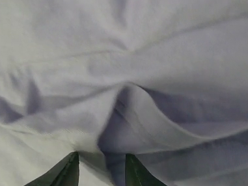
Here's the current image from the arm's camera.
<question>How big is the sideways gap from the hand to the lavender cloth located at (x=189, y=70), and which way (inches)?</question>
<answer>right: 1.9</answer>
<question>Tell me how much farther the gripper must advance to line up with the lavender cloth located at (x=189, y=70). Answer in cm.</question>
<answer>2.9</answer>
